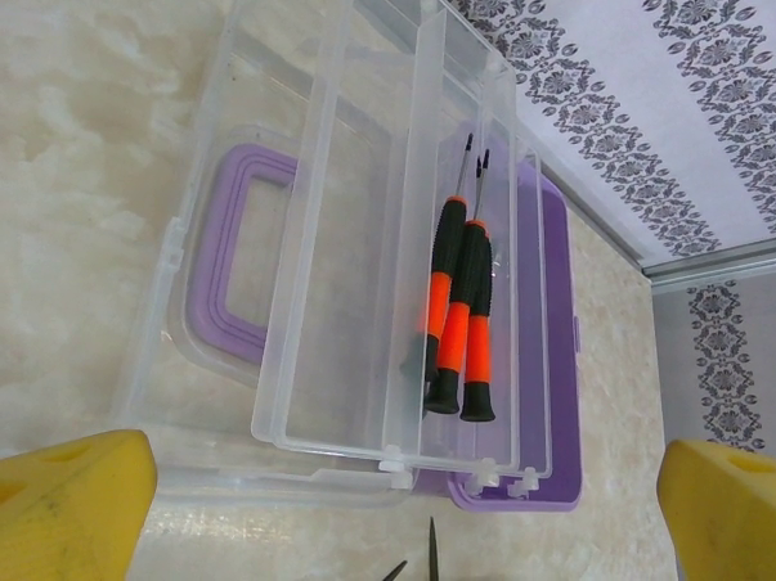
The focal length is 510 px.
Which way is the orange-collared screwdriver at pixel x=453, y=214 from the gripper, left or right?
right
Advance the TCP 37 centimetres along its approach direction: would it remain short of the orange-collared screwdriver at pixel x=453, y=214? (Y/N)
N
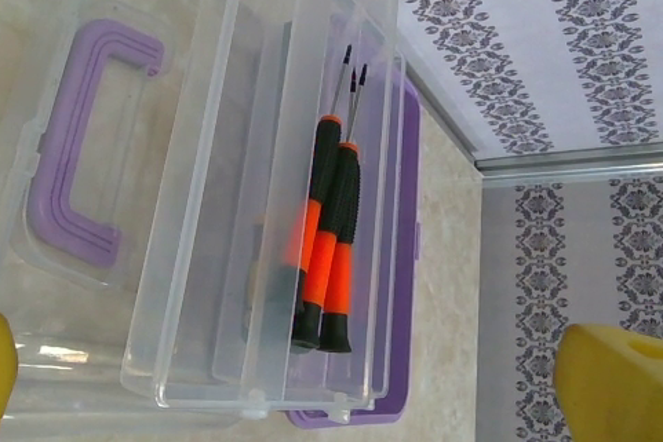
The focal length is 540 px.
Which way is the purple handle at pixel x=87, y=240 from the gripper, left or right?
left
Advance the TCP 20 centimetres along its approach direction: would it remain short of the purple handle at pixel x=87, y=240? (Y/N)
N
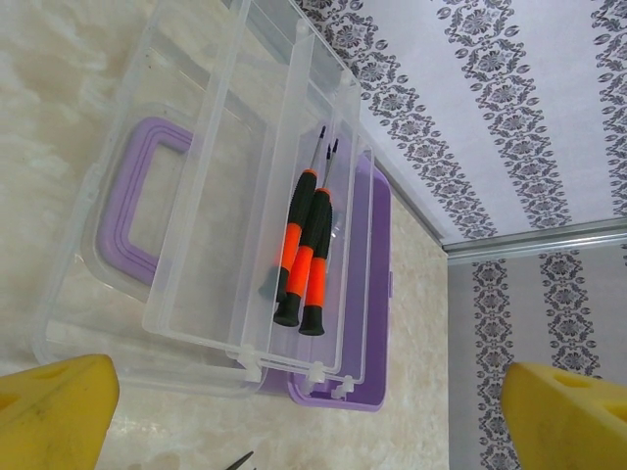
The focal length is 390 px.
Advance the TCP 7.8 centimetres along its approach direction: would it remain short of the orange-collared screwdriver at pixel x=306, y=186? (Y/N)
Y
